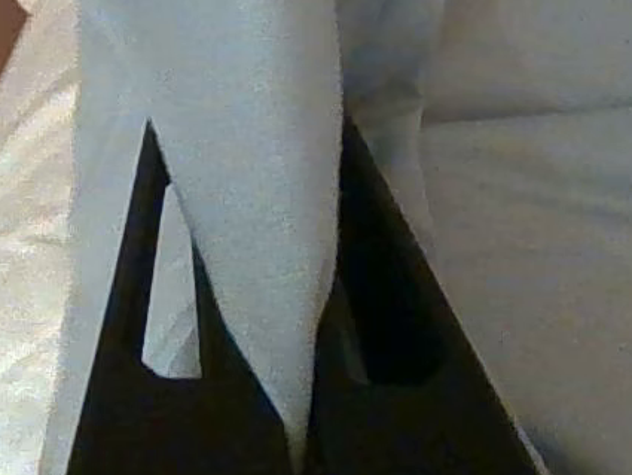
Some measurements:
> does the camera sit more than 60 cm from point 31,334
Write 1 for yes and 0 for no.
1
